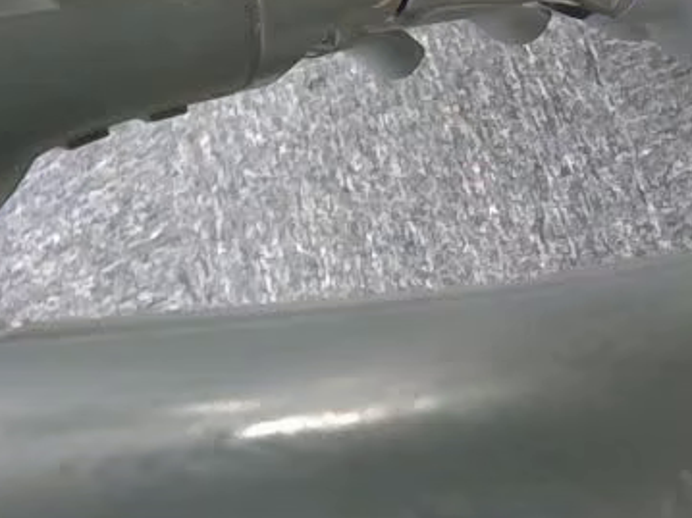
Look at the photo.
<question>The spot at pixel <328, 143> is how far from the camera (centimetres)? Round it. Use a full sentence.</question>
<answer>The depth of the spot at pixel <328, 143> is 89 cm.</answer>
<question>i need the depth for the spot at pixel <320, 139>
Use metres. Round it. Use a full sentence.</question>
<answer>Relative to the camera, the spot at pixel <320, 139> sits at a depth of 0.90 m.</answer>
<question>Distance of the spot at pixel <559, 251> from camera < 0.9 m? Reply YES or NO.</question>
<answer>YES</answer>
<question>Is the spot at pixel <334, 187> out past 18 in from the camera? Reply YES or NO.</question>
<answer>YES</answer>
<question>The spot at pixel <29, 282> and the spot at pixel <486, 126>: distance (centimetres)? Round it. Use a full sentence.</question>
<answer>Taking depth into account, the spot at pixel <29, 282> and the spot at pixel <486, 126> are 62 cm apart.</answer>
